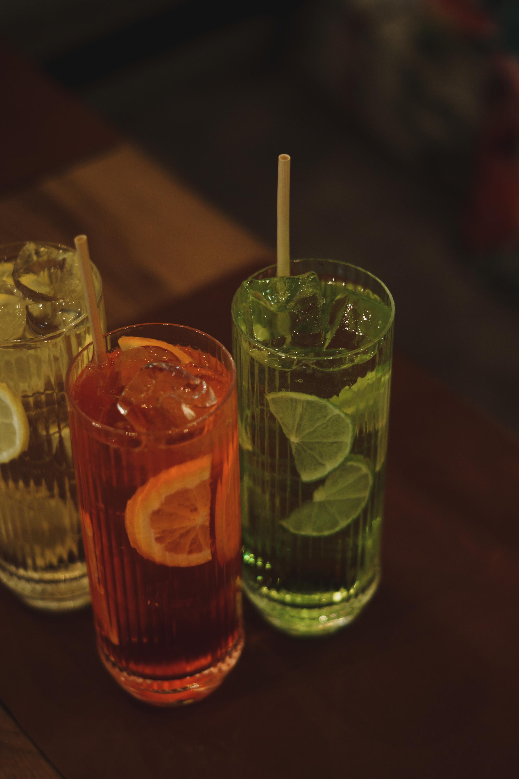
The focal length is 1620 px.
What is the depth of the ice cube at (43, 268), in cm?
66.5
